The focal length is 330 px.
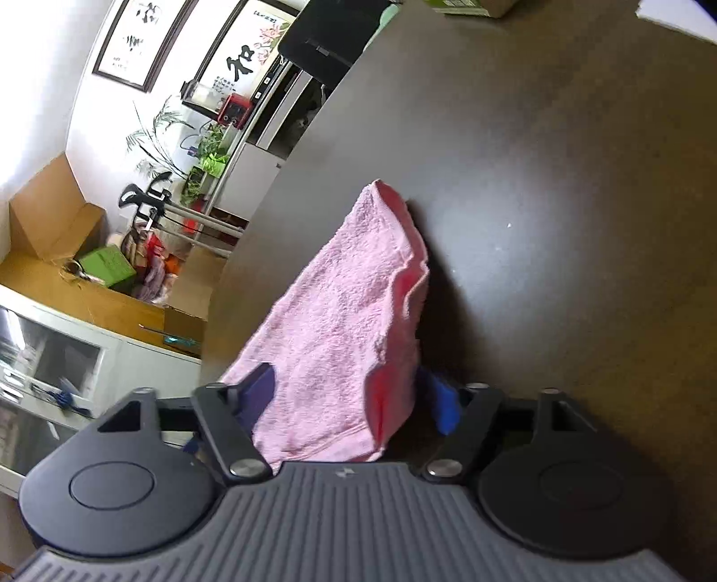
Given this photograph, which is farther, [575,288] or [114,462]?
[575,288]

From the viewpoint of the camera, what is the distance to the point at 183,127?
1.743 meters

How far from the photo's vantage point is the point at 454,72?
225 mm

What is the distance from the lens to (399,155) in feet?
0.838

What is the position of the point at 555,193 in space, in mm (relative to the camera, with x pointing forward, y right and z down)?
(130, 96, -47)

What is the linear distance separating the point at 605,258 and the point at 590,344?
3.5 centimetres

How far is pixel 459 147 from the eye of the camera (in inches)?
7.78

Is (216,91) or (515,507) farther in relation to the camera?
(216,91)

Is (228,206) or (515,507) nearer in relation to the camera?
(515,507)

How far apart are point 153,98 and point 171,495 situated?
93.38 inches

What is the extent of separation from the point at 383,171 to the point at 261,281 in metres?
0.259

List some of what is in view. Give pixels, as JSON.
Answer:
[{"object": "towel", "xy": [341, 323]}]

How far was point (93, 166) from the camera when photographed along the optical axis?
1.771 m

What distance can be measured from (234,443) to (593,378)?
0.119 metres

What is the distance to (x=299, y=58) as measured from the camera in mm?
1078

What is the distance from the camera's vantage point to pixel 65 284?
1474 millimetres

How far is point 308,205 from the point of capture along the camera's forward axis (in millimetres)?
395

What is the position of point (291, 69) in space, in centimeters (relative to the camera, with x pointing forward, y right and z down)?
(133.7, -28.9, -108.5)
